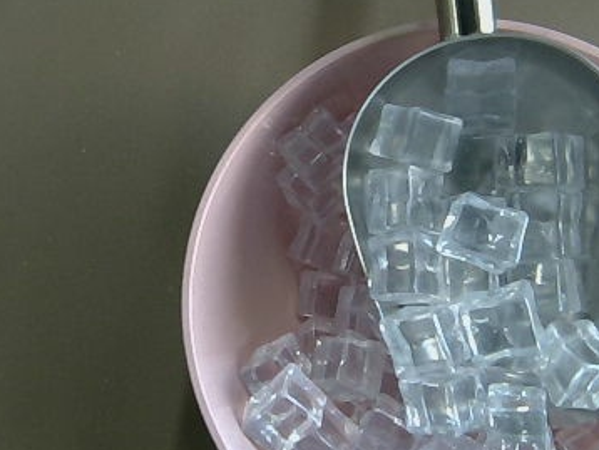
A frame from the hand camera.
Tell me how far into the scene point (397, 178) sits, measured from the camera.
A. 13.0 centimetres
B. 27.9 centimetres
B
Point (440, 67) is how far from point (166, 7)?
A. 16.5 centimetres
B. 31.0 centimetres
A
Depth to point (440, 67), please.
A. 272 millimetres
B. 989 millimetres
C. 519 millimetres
A
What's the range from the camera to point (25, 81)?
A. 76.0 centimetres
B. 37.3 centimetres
B
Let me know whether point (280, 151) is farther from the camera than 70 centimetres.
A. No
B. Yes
A
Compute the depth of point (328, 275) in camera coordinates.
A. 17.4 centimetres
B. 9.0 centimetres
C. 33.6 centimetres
C
